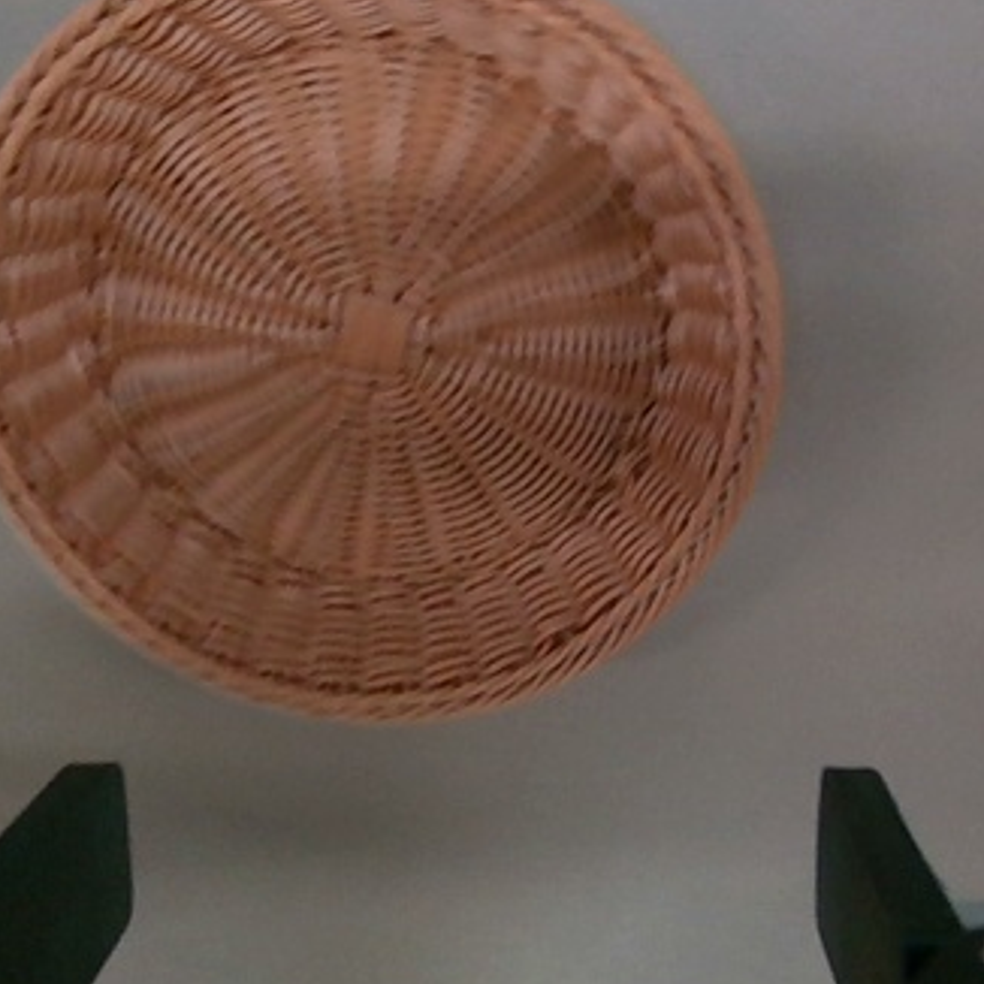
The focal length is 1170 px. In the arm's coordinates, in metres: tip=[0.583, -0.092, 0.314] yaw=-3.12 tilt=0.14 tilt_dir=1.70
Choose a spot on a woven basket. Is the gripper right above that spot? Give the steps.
Woven basket: pixel (363, 339)
Where the gripper would land: (521, 312)
Gap right in the picture ≈ -0.061 m
Gap up in the picture ≈ -0.010 m
Picture right, in the arm's axes = (cos(yaw), sin(yaw)) = (cos(-3.12), sin(-3.12)) = (-1.000, -0.022)
Picture up, in the arm's axes = (-sin(yaw), cos(yaw)) = (0.022, -1.000)
Move = gap right × picture right + gap up × picture up = -0.061 × (-1.000, -0.022) + (-0.010) × (0.022, -1.000) = (0.061, 0.011) m
Goal = tip + move = (0.583, -0.092) + (0.061, 0.011) = (0.644, -0.081) m
Distance to move = √(0.061² + 0.011²) = 0.062 m
Lined up (within 0.02 m)? 0.062 ≥ 0.02, so no
